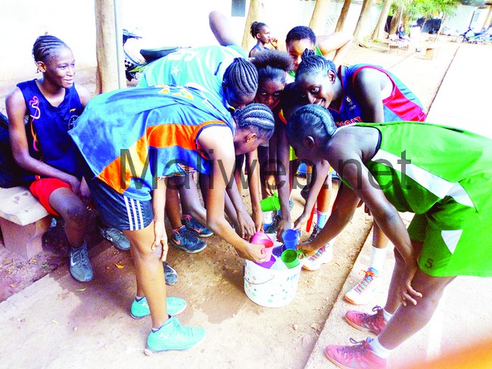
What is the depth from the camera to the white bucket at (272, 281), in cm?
214.5
